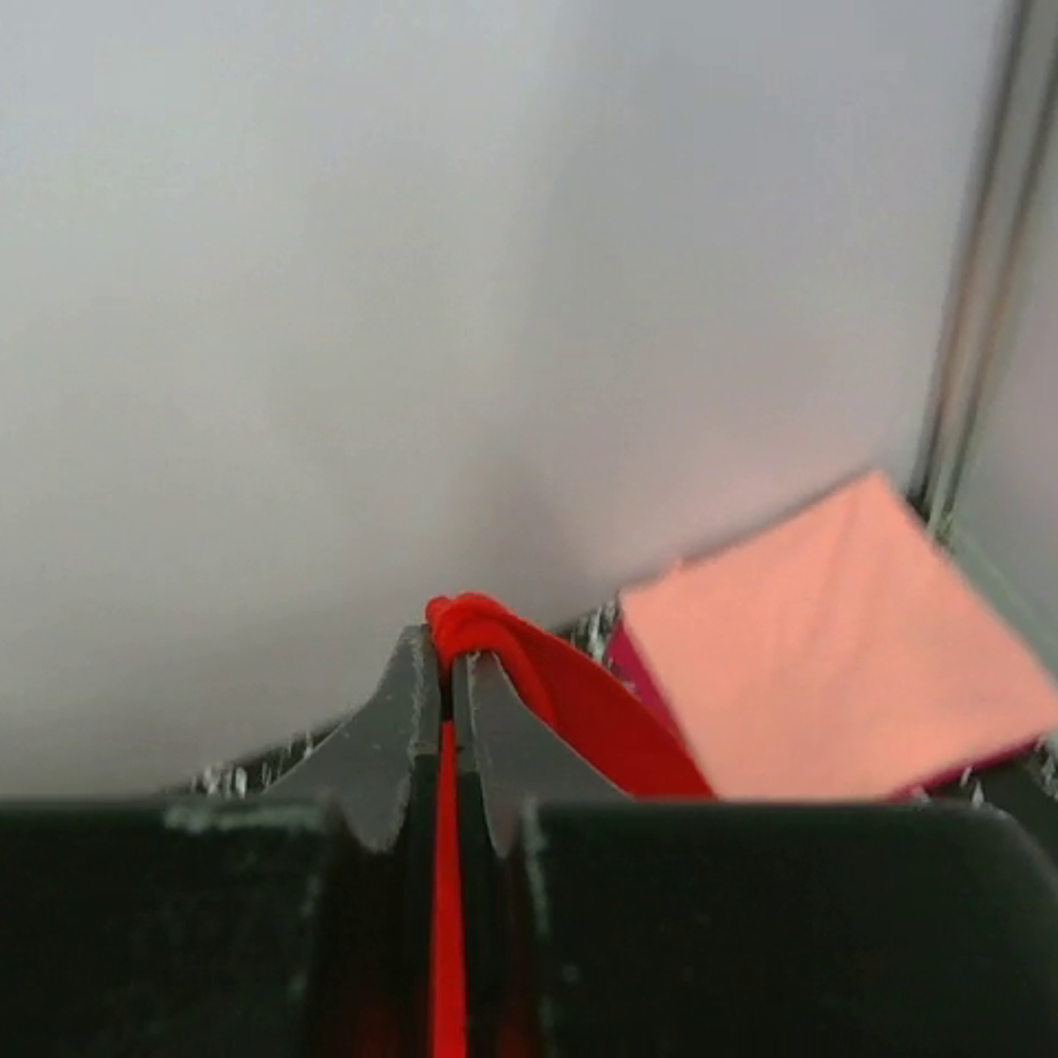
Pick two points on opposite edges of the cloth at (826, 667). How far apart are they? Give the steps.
True size ≈ 22.8 cm
Opposite edges: (687, 733), (978, 596)
Size in pixels = √((978 - 687)² + (733 - 596)²) = 322 px
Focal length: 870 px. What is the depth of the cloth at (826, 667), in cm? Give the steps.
Distance = focal length · true size / size in pixels = 870 · 22.8 / 322 = 61.6 cm
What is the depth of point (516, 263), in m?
0.453
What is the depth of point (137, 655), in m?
0.606
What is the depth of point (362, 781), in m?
0.084
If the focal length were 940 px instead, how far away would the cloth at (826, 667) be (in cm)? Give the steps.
Distance = focal length · true size / size in pixels = 940 · 22.8 / 322 = 66.6 cm
